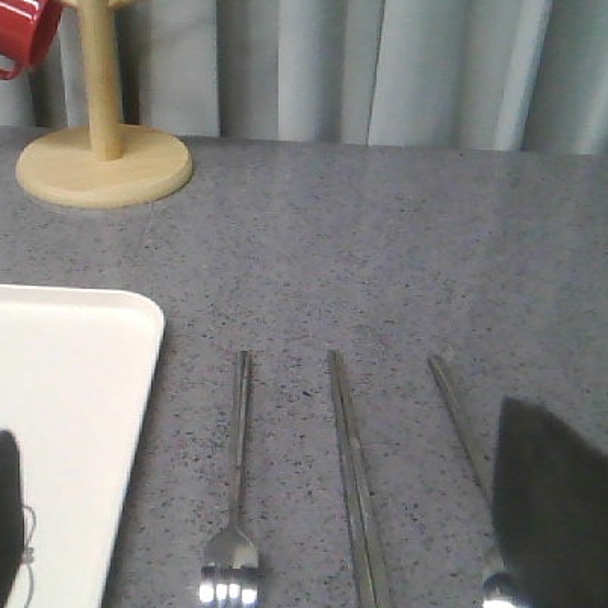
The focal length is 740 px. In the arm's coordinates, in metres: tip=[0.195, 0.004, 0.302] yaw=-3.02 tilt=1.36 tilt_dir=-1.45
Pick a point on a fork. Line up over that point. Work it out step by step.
Fork: at (229, 572)
Spot straight below the gripper: below the picture
Error right in the picture ≈ -0.016 m
Error up in the picture ≈ 0.123 m
Picture right, in the arm's axes = (cos(yaw), sin(yaw)) = (cos(-3.02), sin(-3.02)) = (-0.993, -0.121)
Picture up, in the arm's axes = (-sin(yaw), cos(yaw)) = (0.121, -0.993)
Move = error right × picture right + error up × picture up = -0.016 × (-0.993, -0.121) + 0.123 × (0.121, -0.993) = (0.031, -0.120) m
Goal = tip + move = (0.195, 0.004) + (0.031, -0.120) = (0.226, -0.116) m
Length of the move = √(0.031² + (-0.120)²) = 0.124 m
Lined up before moving (within 0.02 m)? 0.124 ≥ 0.02, so no
